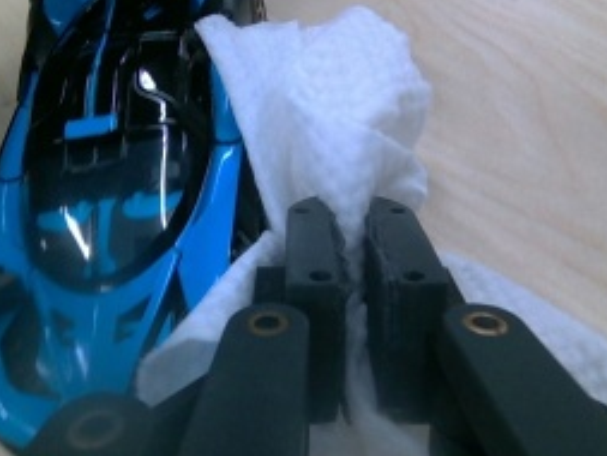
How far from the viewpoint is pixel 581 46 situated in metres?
0.14

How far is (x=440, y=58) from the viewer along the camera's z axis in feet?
0.47

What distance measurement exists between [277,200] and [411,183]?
0.03m

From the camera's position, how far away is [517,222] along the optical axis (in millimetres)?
116

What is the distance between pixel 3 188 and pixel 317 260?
0.278 ft

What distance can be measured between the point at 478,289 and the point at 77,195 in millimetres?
81

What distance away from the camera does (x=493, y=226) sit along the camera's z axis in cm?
11.7

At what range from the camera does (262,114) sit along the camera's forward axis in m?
0.10

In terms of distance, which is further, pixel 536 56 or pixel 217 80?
pixel 536 56

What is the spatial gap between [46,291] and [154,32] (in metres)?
0.06

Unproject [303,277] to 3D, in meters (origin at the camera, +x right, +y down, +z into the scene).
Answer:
(0.000, 0.006, 0.069)

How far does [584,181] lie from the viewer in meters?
0.12

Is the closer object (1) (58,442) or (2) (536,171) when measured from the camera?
(1) (58,442)

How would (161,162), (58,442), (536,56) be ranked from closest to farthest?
(58,442) < (161,162) < (536,56)

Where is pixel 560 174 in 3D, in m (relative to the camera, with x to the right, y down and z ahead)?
(0.059, -0.013, 0.119)

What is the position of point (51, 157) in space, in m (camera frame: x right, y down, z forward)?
(-0.055, -0.015, 0.112)

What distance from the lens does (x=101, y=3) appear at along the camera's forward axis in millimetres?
131

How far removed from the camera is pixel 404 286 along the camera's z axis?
0.07m

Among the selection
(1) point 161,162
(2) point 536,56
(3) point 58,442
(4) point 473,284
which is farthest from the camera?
(2) point 536,56

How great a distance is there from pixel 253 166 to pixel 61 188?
43mm

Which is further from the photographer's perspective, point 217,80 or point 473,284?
point 217,80

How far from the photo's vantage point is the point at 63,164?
0.11 metres
